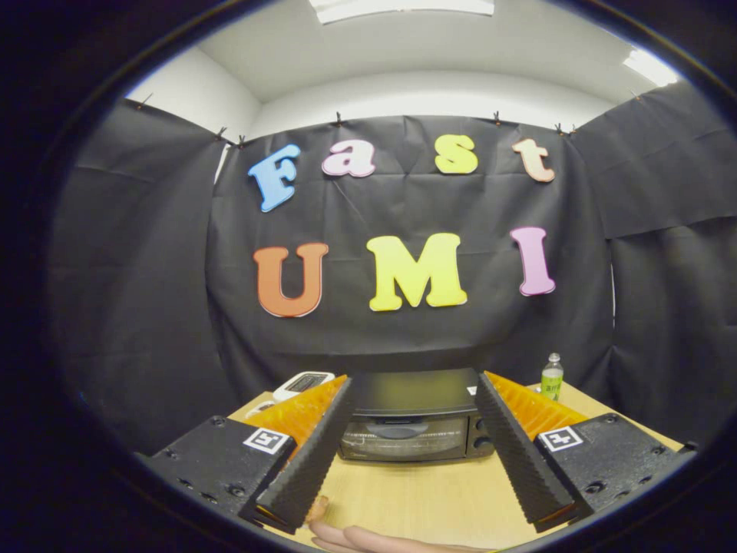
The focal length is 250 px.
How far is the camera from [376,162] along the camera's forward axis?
37.40 inches

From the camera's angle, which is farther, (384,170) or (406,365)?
(384,170)

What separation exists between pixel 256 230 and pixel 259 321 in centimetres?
41.9

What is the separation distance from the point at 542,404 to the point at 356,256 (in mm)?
832

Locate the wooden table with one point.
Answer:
[424, 499]

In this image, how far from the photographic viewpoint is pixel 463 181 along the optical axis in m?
0.89

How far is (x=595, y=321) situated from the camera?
2.192 ft

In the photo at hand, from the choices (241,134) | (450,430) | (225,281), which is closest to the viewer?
(450,430)

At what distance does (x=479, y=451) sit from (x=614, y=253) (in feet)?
3.39

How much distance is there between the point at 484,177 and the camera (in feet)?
2.91

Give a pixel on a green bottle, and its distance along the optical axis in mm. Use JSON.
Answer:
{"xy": [553, 377], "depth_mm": 440}

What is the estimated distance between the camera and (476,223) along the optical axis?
0.86 m

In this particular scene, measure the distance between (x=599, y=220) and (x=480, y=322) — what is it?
0.80 metres

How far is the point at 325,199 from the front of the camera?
94.0 cm

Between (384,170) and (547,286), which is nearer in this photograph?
(547,286)

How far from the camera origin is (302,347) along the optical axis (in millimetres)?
833

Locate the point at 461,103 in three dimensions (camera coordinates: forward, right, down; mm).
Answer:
(982, 453, -1143)

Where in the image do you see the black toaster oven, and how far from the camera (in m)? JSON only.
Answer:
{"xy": [411, 418], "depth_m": 0.353}

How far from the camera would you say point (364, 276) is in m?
0.87

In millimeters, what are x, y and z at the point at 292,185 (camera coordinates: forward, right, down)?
(973, -345, -445)
